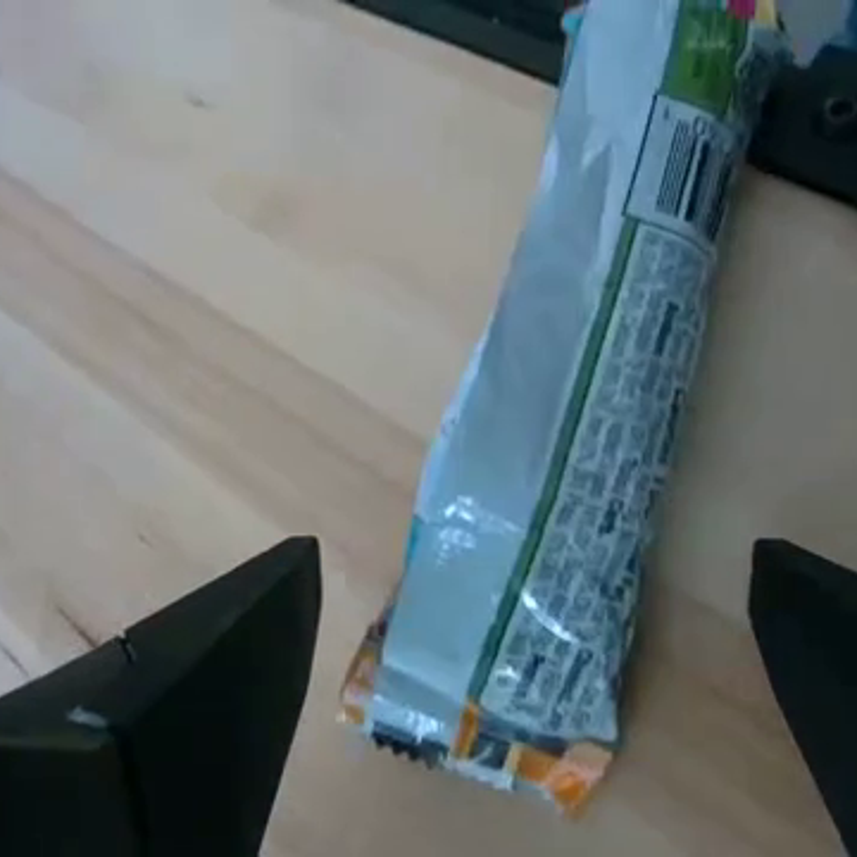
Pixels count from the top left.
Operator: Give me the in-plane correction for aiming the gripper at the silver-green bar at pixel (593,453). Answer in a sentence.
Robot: Lining the jaws up with the silver-green bar at pixel (593,453) requires a translation of 0.2 inches right and 0.8 inches up.
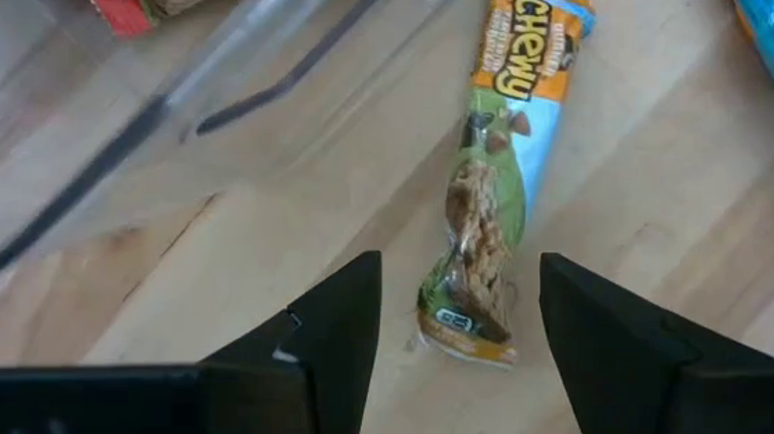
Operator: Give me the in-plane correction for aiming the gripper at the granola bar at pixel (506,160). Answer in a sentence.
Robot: Lining the jaws up with the granola bar at pixel (506,160) requires a translation of 0.6 inches right and 0.7 inches up.
